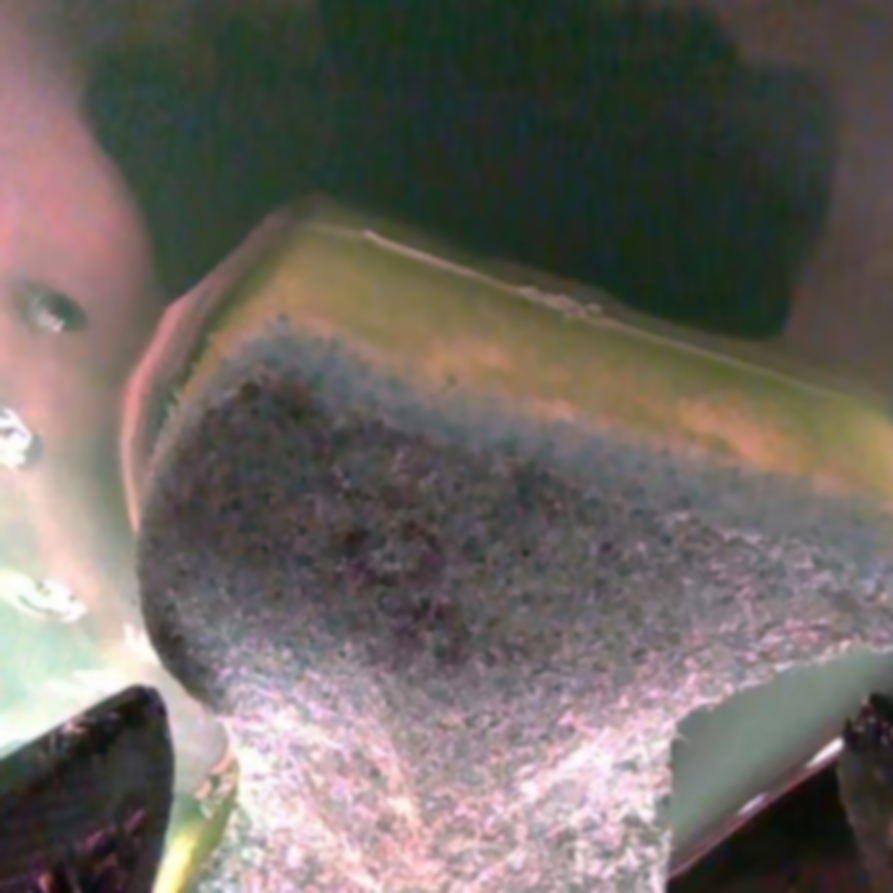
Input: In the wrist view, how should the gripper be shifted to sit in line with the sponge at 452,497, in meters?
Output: 0.00 to the left and 0.04 up
